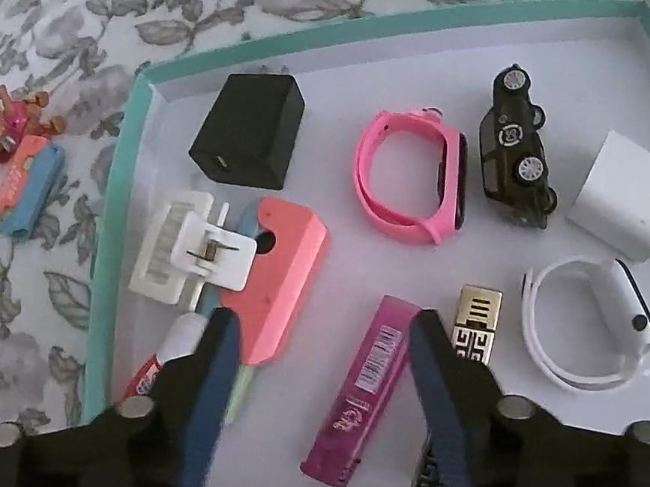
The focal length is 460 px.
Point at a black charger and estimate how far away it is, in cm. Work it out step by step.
Position in the image: (250, 132)
Opposite edges: (232, 184), (261, 73)
Span in pixels = √((261 − 232)² + (184 − 73)²) = 115 px
True span ≈ 5.7 cm
Depth = focal length × true span / span in pixels = 460 × 5.7 / 115 = 22.8 cm
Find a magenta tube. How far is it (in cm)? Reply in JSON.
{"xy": [363, 389], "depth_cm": 16.5}
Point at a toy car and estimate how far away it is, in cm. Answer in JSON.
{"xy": [513, 145], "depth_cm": 17.1}
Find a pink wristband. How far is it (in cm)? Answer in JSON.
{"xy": [412, 176], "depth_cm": 20.9}
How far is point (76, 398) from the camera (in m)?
0.206
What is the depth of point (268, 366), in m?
0.189
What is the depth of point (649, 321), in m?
0.128
